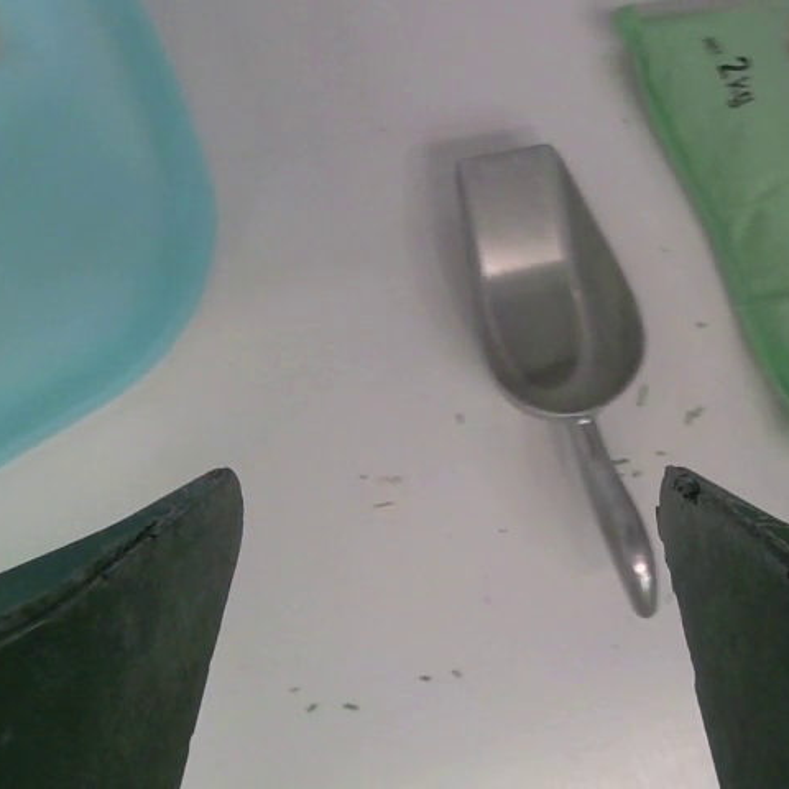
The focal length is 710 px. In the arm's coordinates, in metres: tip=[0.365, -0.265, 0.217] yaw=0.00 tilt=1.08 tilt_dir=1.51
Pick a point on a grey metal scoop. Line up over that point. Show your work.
Grey metal scoop: at (561, 319)
Spot straight below the gripper: (406, 512)
Offset right in the picture ≈ 0.078 m
Offset up in the picture ≈ 0.097 m
Picture right, in the arm's axes = (cos(yaw), sin(yaw)) = (cos(0.00), sin(0.00)) = (1.000, 0.000)
Picture up, in the arm's axes = (-sin(yaw), cos(yaw)) = (0.000, 1.000)
Move = offset right × picture right + offset up × picture up = 0.078 × (1.000, 0.000) + 0.097 × (0.000, 1.000) = (0.078, 0.097) m
Goal = tip + move = (0.365, -0.265) + (0.078, 0.097) = (0.443, -0.168) m
Distance to move = √(0.078² + 0.097²) = 0.124 m
Lined up before moving (within 0.02 m)? 0.124 ≥ 0.02, so no
